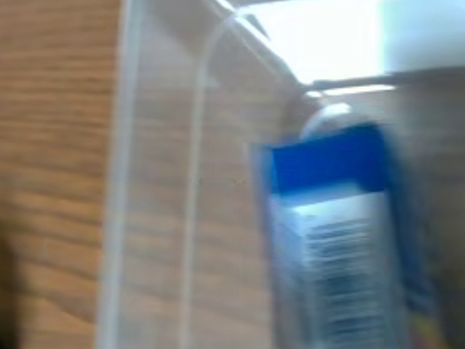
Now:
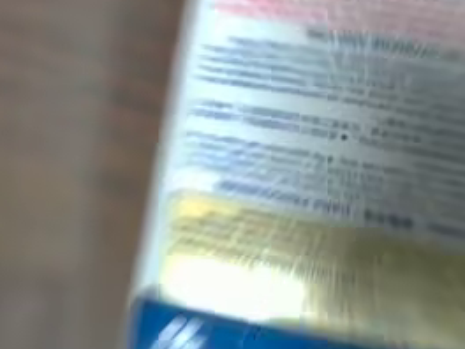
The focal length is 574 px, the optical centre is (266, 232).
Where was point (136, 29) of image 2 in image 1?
[248, 194]
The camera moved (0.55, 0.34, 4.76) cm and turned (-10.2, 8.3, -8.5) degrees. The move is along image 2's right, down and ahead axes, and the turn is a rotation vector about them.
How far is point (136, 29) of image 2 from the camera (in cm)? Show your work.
Match in image 1: (248, 194)
Lens distortion: small
Without the rotation = (248, 194) rotated by (10.2, -8.3, 8.5) degrees = (176, 79)
Shift in y = 79 - 29 = 50 px
Pixels from centre = 79 - 232 = -153 px
Depth = (focal length * move down - pixels from centre * move ahead) / shift = (574 * 0.34 - (-153) * 4.76) / 50 = (195.16 - (-728.28)) / 50 = 923.44 / 50 = 18.5 cm
